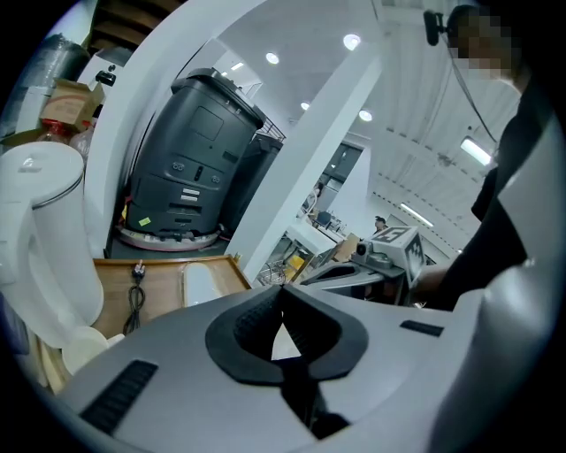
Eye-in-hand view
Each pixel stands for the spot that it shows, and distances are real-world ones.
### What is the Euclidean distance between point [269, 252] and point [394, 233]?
roughly 85.6cm

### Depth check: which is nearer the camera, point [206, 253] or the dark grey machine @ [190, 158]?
the dark grey machine @ [190, 158]

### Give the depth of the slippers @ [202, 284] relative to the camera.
roughly 29.8cm

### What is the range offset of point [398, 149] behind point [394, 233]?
roughly 167.5cm

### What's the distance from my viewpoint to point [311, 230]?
roughly 130.8cm

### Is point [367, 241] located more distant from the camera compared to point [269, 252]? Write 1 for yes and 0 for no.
0

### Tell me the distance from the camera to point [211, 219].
roughly 88.1cm

